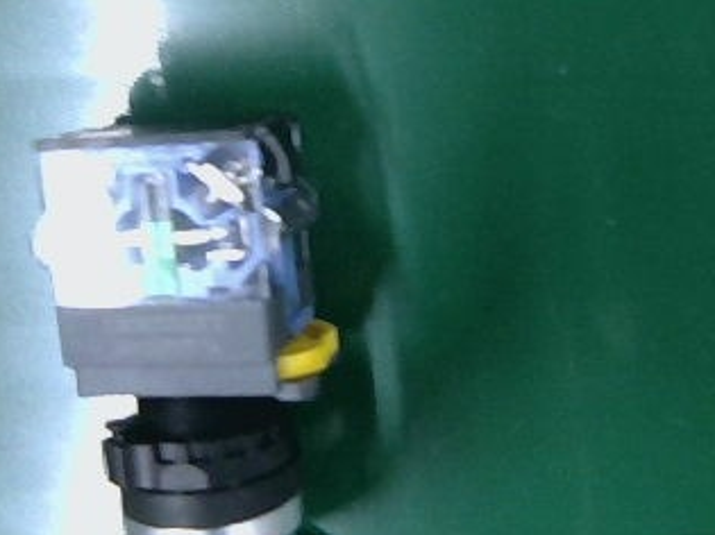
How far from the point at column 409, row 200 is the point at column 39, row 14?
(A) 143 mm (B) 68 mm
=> (B)
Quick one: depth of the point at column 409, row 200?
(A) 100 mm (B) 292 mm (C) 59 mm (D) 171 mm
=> (D)
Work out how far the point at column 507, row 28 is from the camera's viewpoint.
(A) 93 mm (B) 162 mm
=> (B)
